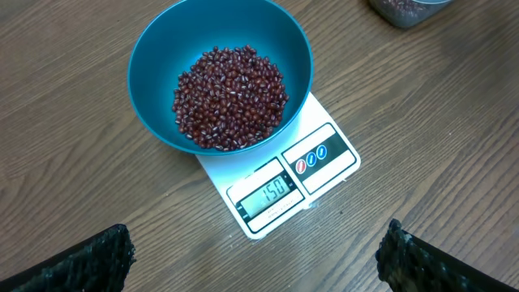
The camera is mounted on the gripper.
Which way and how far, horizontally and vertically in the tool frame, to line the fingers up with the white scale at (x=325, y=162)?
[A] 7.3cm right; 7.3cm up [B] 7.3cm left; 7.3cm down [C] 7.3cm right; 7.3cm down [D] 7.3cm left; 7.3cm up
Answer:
C
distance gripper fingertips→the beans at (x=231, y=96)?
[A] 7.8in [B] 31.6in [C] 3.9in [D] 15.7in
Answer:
A
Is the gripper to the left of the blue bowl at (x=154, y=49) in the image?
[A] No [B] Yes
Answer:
A
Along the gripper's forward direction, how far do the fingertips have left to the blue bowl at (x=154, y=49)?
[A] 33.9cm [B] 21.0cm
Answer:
B
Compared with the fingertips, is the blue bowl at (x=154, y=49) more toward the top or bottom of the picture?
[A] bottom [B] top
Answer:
B
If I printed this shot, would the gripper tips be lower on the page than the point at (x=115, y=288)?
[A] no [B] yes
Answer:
A
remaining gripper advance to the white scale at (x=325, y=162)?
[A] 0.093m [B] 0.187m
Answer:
B
